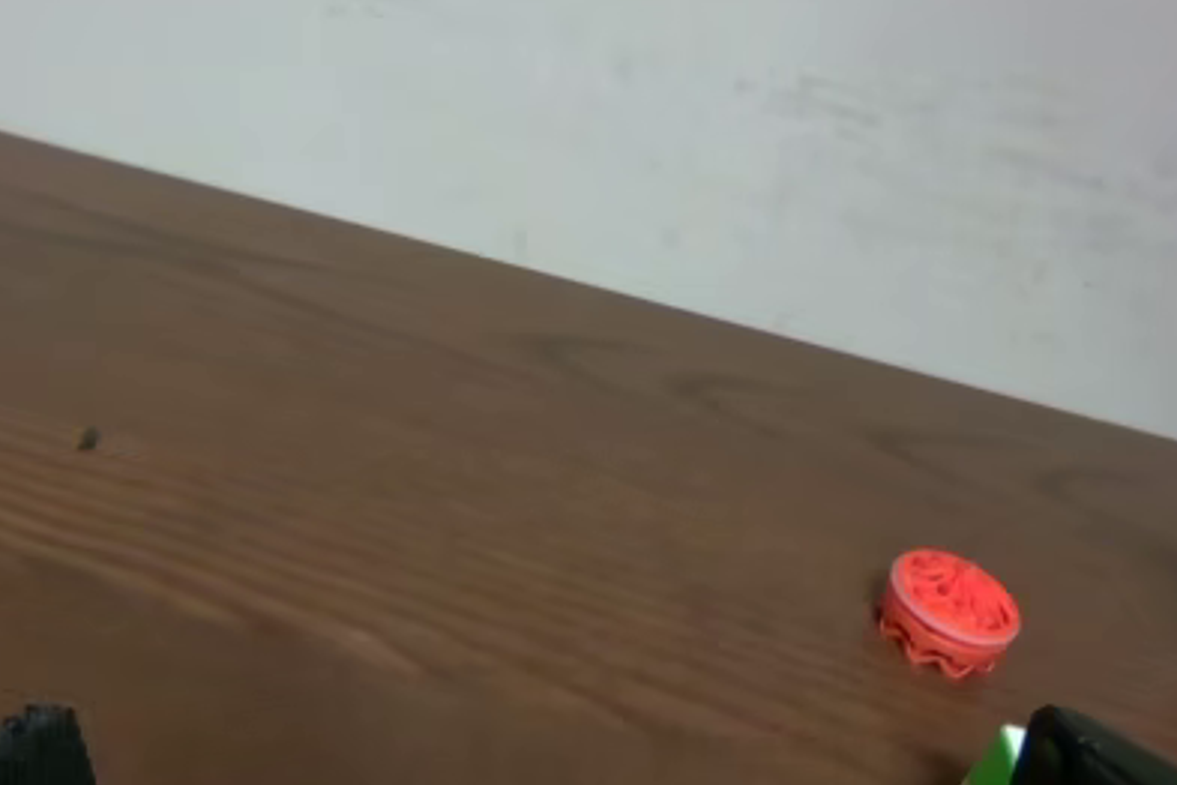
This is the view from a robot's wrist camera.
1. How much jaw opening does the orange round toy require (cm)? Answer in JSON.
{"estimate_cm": 5.0}
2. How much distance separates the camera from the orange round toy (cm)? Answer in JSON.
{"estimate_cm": 37.6}
